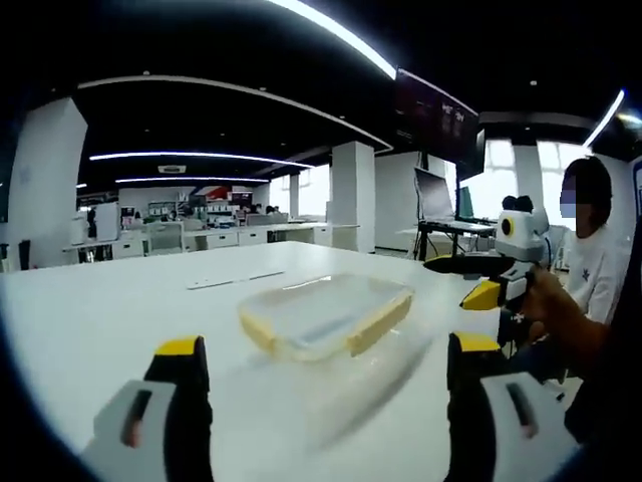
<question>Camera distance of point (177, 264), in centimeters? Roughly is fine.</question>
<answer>68</answer>
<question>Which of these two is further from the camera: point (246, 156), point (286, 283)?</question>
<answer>point (246, 156)</answer>
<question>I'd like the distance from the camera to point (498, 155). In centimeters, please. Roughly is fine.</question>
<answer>322</answer>
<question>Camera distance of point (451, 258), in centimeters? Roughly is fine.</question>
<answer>29</answer>
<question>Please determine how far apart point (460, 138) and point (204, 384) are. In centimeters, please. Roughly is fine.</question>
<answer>124</answer>
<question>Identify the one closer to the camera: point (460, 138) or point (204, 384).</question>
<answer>point (204, 384)</answer>
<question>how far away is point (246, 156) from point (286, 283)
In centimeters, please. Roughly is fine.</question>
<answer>541</answer>
